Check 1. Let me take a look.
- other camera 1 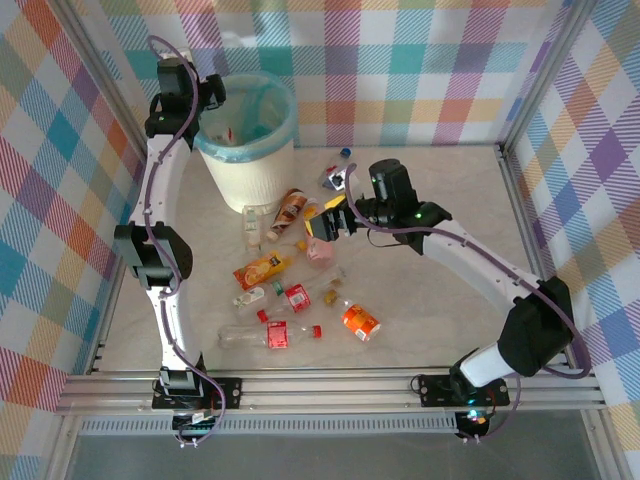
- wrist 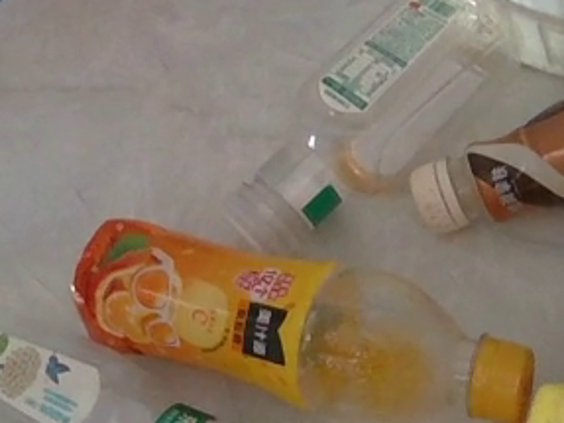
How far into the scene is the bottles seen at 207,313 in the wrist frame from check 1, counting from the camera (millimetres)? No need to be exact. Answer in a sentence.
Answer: I'd estimate 335mm.
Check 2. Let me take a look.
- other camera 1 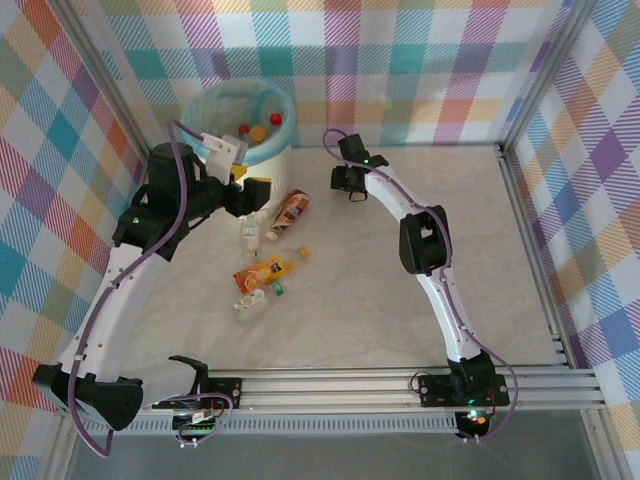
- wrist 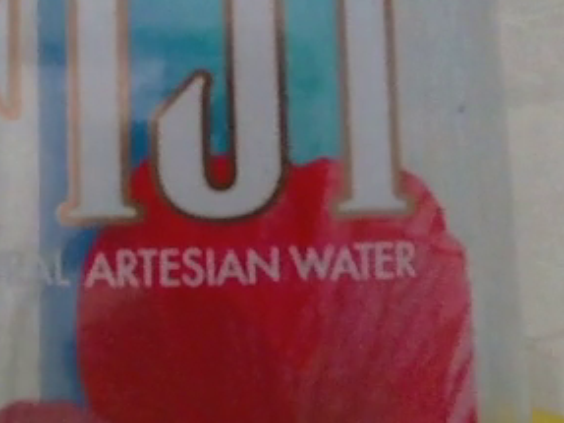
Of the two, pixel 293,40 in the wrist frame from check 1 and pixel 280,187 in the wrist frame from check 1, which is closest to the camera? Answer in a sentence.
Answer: Pixel 280,187 in the wrist frame from check 1 is the nearer one.
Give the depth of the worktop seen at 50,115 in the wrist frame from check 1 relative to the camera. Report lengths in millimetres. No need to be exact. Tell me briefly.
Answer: About 516mm from the camera.
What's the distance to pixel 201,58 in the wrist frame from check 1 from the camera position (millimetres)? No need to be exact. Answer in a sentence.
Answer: It's roughly 491mm from the lens.
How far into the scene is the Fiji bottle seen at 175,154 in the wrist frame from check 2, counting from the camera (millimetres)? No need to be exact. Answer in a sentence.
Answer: It's about 59mm away.
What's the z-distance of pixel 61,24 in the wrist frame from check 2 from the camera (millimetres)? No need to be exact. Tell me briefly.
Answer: Estimated at 59mm.
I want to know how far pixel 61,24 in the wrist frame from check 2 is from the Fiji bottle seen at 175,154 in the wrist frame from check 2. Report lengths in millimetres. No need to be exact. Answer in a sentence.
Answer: It's about 14mm.
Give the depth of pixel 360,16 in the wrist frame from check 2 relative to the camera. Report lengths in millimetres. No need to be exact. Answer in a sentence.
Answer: I'd say 62mm.
